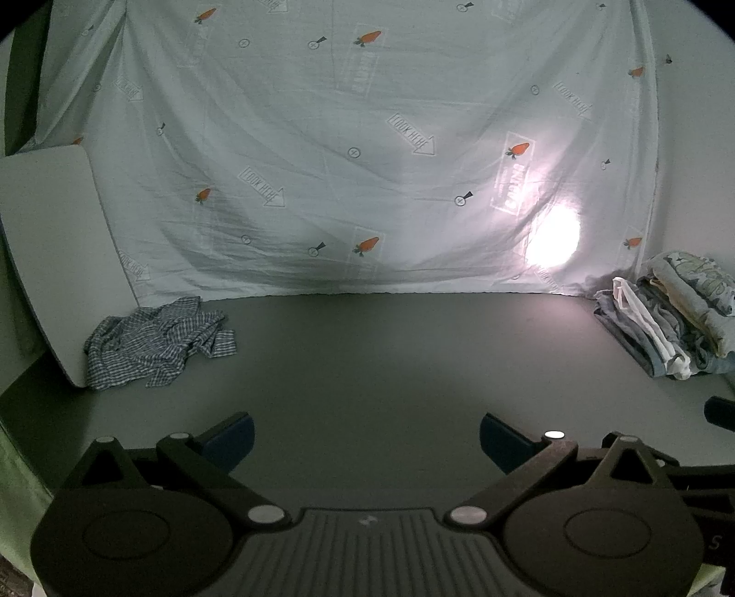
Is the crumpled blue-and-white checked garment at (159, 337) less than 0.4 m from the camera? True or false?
False.
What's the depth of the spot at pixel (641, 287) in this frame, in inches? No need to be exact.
About 25 in.
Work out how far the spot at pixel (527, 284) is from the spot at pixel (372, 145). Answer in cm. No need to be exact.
About 56 cm.
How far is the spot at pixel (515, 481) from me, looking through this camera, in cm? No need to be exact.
About 7 cm.
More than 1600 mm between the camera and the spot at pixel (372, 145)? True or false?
False.
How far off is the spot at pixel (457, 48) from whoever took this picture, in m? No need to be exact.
About 0.58 m.
